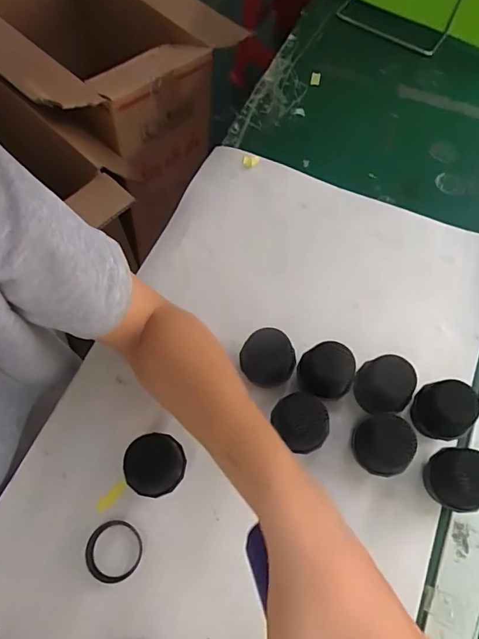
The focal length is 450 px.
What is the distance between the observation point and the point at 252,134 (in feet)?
1.852

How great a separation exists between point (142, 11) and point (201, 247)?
92.0cm

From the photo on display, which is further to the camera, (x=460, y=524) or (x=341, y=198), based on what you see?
(x=341, y=198)

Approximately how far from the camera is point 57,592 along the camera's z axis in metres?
0.354

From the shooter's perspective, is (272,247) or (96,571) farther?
(272,247)

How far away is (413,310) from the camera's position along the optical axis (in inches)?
17.60

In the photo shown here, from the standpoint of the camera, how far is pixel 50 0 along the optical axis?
128.8 cm

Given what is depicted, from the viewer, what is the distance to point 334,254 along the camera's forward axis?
1.567ft

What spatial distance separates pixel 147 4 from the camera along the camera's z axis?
1070 millimetres

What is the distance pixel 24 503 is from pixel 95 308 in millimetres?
199

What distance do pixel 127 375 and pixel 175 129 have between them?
763 millimetres

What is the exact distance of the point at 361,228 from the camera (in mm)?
495

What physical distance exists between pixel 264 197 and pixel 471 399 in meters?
0.294

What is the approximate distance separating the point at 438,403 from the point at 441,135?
35.5 centimetres

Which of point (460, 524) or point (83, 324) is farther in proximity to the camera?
point (460, 524)

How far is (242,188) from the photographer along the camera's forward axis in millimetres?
519

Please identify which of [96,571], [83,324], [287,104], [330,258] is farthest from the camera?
[287,104]

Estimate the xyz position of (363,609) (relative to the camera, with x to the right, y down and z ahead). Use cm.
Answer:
(5.0, 11.8, 18.5)

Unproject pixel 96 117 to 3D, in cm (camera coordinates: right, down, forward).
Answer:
(-27.9, -39.4, 88.4)

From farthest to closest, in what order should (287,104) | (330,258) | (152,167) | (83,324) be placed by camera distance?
(152,167), (287,104), (330,258), (83,324)

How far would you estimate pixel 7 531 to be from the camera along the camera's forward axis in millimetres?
378

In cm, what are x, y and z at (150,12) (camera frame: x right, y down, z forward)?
(-21.1, -72.6, 107.1)

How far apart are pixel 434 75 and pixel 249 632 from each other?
0.662 metres
